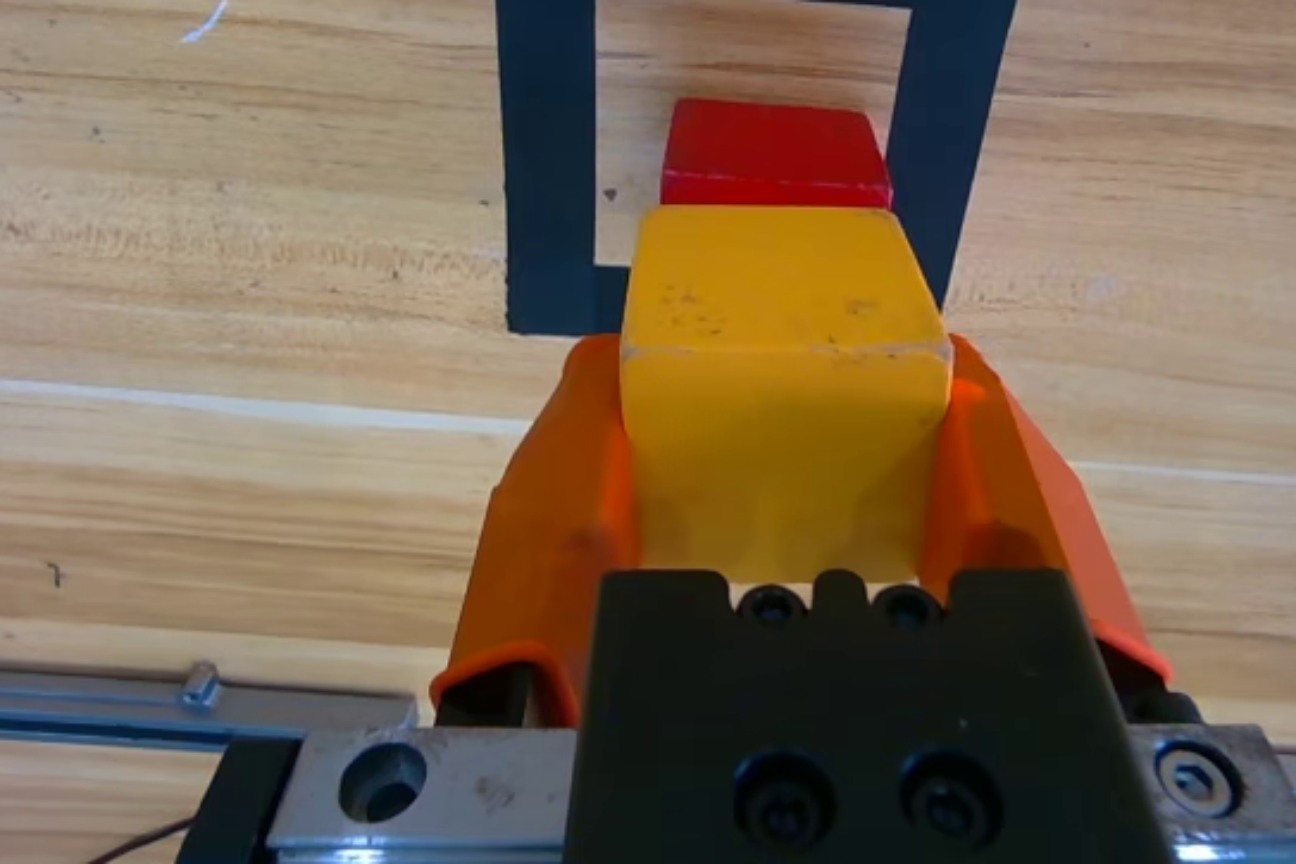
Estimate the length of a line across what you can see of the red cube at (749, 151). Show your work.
Physical size ≈ 3.9 cm
Edge pixels: (669, 150), (881, 155)
Apparent size = √((881 − 669)² + (155 − 150)²) = 212 px
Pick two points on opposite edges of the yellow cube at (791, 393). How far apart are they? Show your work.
Physical size ≈ 4.1 cm
Edge pixels: (622, 391), (946, 396)
Apparent size = √((946 − 622)² + (396 − 391)²) = 324 px
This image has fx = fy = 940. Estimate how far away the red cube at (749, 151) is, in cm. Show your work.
Distance = focal length × physical size ÷ apparent size = 940 × 3.9 ÷ 212 = 17.3 cm
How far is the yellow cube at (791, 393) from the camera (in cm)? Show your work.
Distance = focal length × physical size ÷ apparent size = 940 × 4.1 ÷ 324 = 11.9 cm
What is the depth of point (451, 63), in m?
0.190
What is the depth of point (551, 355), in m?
0.227
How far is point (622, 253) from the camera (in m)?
0.213
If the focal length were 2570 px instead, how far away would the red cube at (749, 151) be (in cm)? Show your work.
Distance = focal length × physical size ÷ apparent size = 2570 × 3.9 ÷ 212 = 47.3 cm
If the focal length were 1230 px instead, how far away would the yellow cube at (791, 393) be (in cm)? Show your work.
Distance = focal length × physical size ÷ apparent size = 1230 × 4.1 ÷ 324 = 15.6 cm
